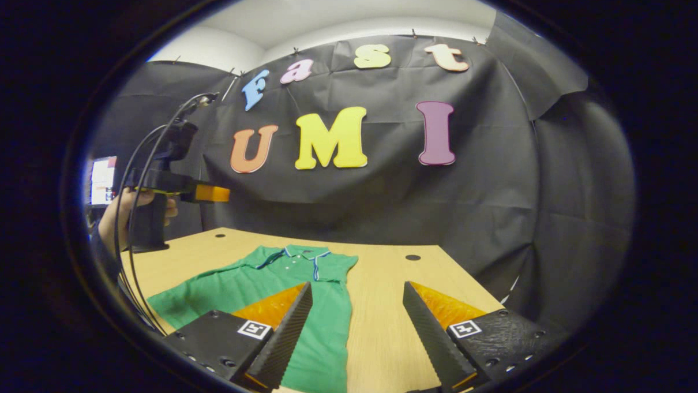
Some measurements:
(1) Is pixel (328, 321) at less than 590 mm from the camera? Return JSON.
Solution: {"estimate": true}
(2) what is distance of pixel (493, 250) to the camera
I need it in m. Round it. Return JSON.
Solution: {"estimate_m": 0.52}
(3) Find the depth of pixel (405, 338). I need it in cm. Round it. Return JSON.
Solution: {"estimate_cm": 22}
